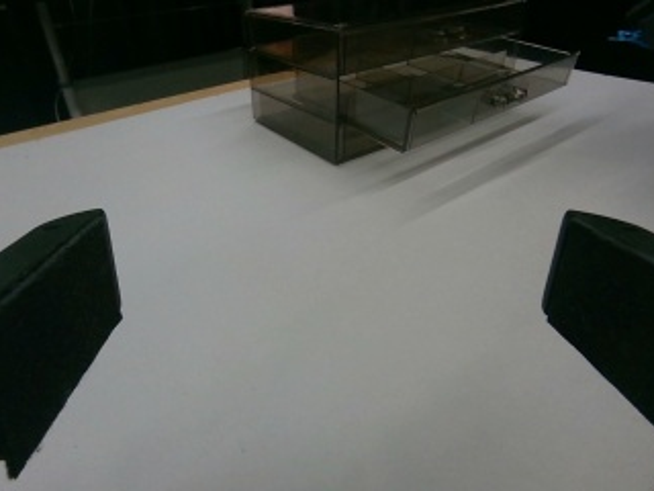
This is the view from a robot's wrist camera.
depth to point column 215, row 240 (cm) = 28.8
point column 139, row 266 depth (from camera) (cm) = 26.5
true distance point column 97, row 459 to point column 123, row 29 (cm) = 136.9
